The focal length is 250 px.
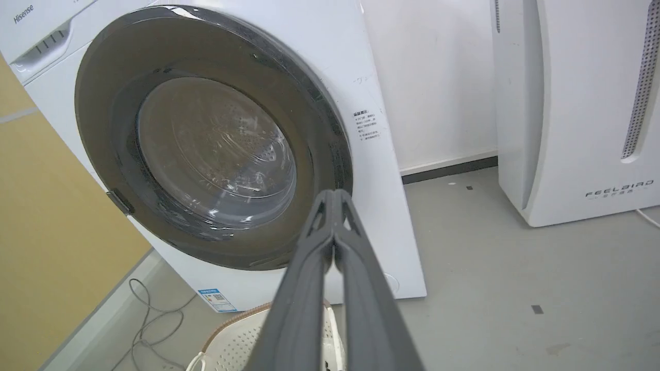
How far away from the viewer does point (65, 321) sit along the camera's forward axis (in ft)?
2.640

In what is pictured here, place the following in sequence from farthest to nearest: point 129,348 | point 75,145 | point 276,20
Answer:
1. point 129,348
2. point 75,145
3. point 276,20

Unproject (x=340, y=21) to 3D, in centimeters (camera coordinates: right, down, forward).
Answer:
(1.4, -20.0, 31.1)

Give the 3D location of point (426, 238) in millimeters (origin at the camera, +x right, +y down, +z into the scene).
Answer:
(293, 165, 758)

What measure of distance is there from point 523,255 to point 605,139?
305 millimetres

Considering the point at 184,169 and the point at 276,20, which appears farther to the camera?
the point at 184,169

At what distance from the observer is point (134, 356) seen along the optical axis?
0.754m

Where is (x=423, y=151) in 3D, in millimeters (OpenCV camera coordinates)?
(342, -116, 917)

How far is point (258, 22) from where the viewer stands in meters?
0.325

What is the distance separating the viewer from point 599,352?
1.336 feet

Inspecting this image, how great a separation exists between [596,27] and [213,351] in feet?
3.062

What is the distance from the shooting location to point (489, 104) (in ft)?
2.619

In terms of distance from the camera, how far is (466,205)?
0.812m

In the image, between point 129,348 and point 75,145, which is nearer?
point 75,145

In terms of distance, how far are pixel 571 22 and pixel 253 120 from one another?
0.555 metres

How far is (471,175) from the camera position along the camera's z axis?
91.8 cm

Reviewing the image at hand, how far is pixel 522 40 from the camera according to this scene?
0.464 meters

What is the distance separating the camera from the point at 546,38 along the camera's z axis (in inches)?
16.34

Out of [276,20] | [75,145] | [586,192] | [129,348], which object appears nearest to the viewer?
[276,20]

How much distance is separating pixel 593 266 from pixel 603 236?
10.0 centimetres

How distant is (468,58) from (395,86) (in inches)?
8.71

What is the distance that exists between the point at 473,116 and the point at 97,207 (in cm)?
141.6
